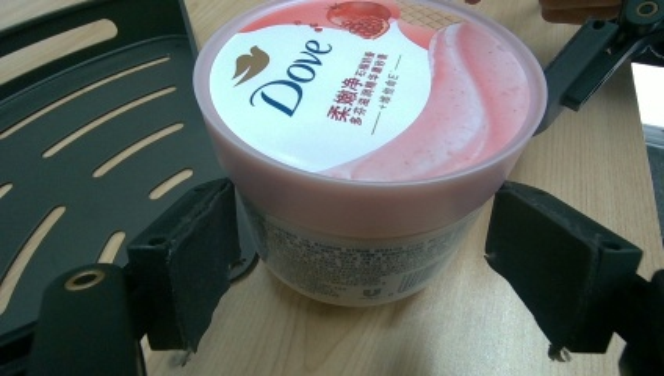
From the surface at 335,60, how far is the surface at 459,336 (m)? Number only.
0.111
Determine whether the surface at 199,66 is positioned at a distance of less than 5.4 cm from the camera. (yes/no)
No.
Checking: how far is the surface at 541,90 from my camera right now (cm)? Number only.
7.8
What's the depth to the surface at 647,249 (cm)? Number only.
14.9
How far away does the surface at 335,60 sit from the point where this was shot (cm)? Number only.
8.5
